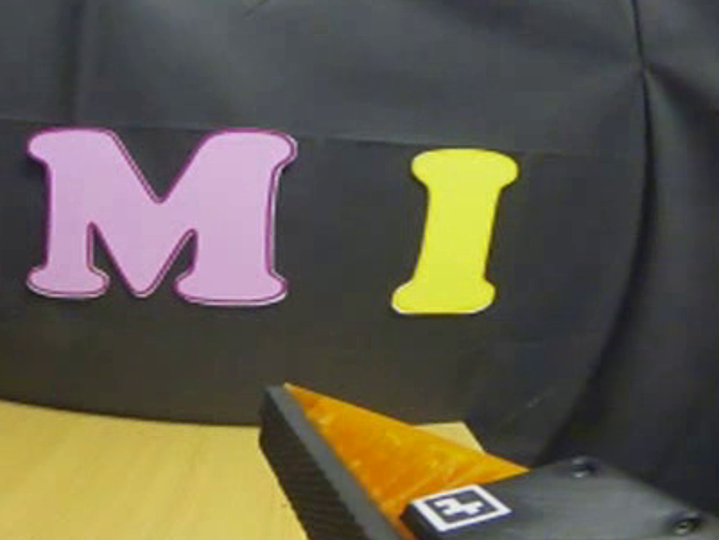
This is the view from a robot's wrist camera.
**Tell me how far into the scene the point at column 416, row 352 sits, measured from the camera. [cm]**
84.5

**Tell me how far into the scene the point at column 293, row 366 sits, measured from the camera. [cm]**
80.0

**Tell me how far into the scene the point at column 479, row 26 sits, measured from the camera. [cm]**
72.3

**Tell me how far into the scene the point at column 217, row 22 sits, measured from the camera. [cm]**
61.7

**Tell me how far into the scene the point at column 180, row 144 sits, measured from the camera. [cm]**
64.9

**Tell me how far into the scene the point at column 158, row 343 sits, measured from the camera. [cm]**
73.9

